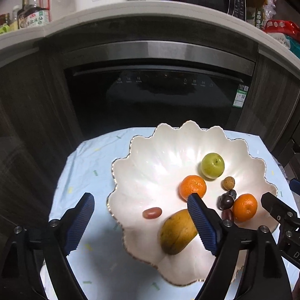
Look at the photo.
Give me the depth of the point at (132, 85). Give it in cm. 38.0
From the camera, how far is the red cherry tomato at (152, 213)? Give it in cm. 19.9
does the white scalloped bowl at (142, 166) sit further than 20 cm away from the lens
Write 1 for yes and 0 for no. 1
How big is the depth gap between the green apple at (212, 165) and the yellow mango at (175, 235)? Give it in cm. 7.6
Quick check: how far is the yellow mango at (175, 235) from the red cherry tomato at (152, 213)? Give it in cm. 5.4
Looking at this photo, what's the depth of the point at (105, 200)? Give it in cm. 22.6
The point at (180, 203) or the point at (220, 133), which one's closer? point at (180, 203)
